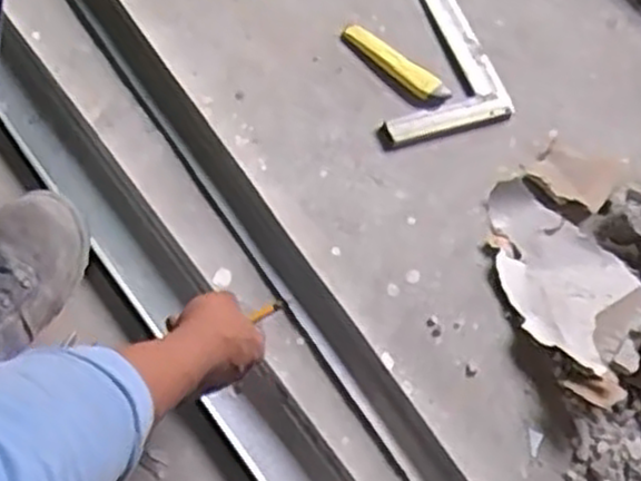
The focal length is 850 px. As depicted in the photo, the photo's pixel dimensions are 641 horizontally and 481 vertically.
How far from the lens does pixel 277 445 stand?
0.826 meters

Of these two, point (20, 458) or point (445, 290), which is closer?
point (20, 458)

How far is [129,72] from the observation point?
3.273ft

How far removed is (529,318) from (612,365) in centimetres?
9.4

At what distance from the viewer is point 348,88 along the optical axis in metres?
1.023

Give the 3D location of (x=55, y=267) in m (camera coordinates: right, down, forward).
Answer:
(-0.258, 0.026, 0.820)

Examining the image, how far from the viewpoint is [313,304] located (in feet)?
2.859

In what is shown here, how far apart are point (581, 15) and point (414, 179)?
0.355 metres

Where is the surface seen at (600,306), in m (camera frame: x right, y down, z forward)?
(0.289, 0.068, 0.882)

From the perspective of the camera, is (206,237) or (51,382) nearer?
(51,382)

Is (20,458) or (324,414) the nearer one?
(20,458)

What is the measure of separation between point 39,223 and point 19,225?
0.74 inches

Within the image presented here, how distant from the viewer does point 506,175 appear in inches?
38.62

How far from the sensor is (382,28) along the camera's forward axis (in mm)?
1060

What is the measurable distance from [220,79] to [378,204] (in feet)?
0.789

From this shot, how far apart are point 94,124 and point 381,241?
348 millimetres

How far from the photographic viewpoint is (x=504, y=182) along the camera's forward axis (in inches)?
38.19

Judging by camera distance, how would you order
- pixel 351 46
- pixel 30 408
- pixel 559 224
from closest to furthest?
1. pixel 30 408
2. pixel 559 224
3. pixel 351 46

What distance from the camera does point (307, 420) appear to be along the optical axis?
827 mm

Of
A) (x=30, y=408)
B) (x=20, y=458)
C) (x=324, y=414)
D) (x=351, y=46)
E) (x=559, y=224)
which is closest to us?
(x=20, y=458)

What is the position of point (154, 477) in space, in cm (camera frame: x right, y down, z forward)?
(-15.5, 22.0, 78.7)

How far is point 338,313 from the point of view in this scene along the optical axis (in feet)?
2.840

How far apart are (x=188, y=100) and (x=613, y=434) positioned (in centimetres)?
57.5
